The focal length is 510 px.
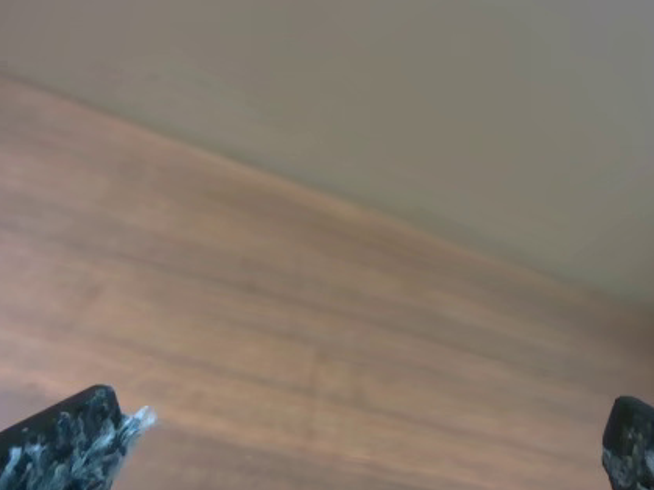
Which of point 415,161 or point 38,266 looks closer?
point 38,266

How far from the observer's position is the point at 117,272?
393 millimetres

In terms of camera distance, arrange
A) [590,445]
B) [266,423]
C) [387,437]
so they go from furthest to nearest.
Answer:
1. [590,445]
2. [387,437]
3. [266,423]

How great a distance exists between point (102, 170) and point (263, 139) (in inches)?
7.66

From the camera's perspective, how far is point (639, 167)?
631 mm

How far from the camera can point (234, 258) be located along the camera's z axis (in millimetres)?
462

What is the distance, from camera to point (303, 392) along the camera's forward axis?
0.359m

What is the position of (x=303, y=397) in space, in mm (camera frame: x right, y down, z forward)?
(-15, 106, 356)

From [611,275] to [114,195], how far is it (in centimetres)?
66.9

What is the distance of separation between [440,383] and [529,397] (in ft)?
0.314

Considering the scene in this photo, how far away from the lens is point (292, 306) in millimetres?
434

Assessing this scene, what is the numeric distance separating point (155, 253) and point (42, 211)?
92 millimetres

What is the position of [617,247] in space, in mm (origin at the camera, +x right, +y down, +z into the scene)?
(419, 4, 695)

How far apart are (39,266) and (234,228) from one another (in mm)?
175

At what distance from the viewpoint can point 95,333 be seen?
339 millimetres

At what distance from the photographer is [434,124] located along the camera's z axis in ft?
2.000

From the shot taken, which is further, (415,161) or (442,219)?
(442,219)

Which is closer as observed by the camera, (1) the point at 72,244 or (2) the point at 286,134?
(1) the point at 72,244

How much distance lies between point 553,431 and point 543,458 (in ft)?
0.131

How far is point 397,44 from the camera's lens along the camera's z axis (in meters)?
0.563

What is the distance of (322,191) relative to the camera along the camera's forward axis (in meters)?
0.656

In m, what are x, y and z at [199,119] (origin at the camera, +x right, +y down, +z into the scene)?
(-0.150, -0.149, 0.613)

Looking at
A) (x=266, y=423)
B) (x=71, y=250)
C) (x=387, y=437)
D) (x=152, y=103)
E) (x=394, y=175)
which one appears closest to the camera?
(x=266, y=423)
